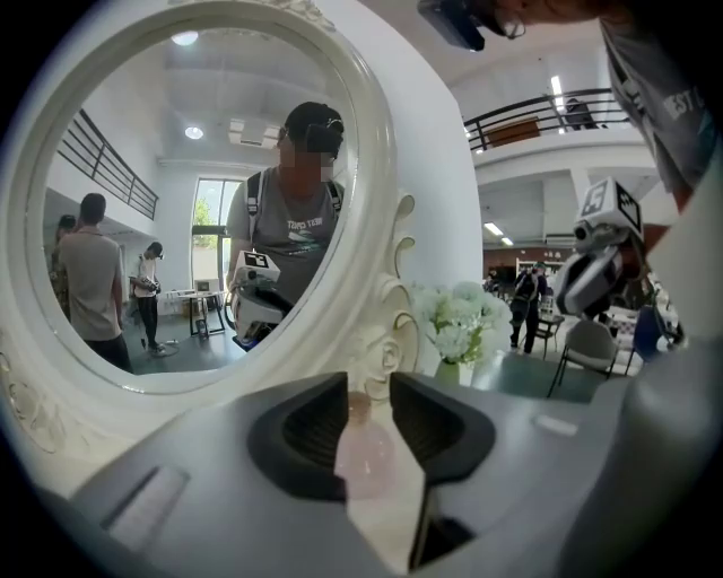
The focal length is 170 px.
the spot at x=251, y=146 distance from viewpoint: 101.0 in
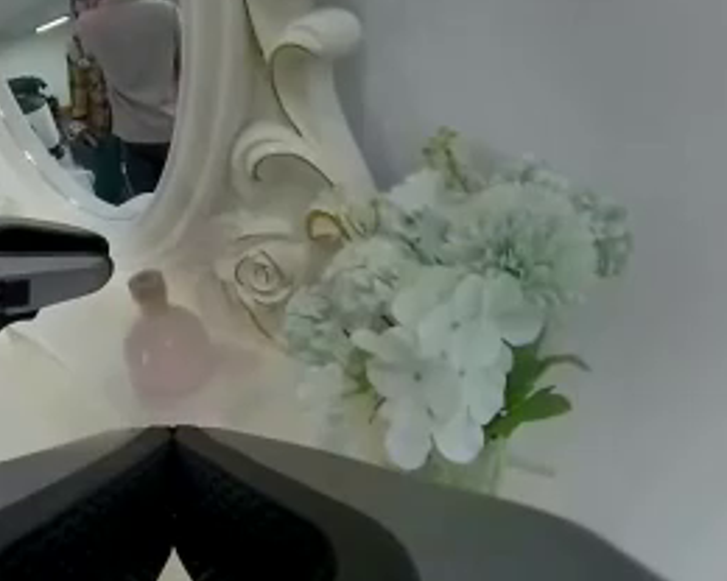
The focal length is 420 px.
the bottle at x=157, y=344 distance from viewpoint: 13.0 in
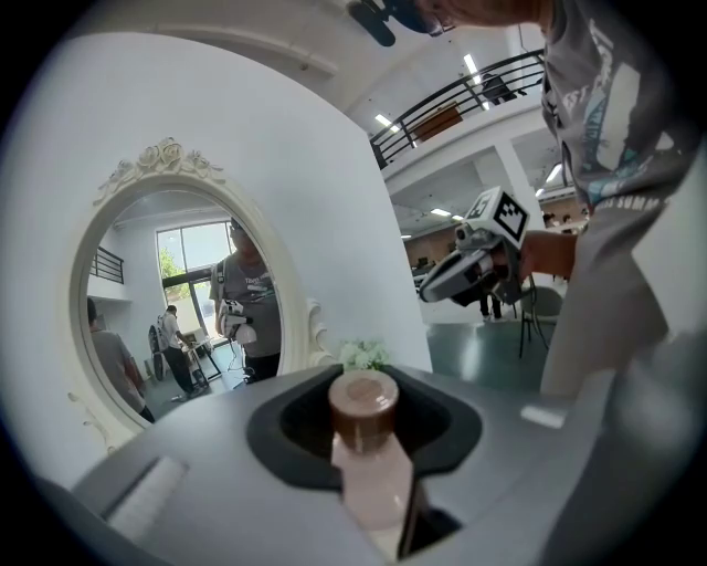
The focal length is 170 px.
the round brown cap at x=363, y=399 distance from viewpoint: 2.9 in
